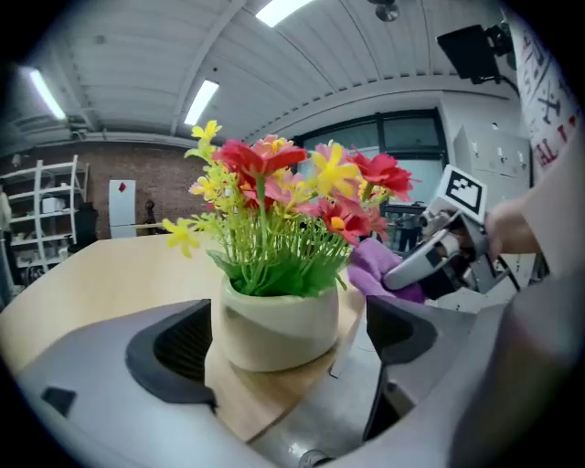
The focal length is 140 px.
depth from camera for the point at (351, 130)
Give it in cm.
around 210.8 cm
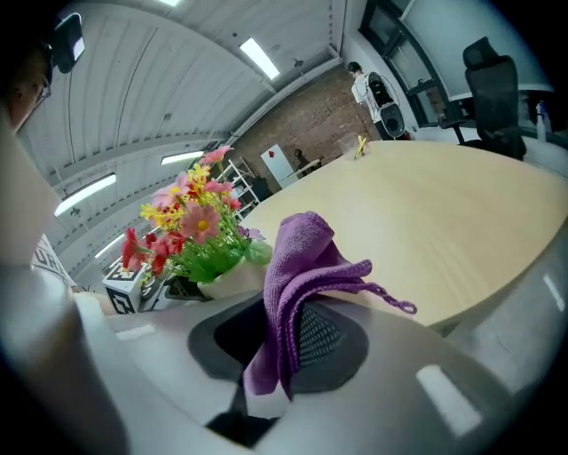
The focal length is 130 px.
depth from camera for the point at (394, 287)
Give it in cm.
around 10.3 cm
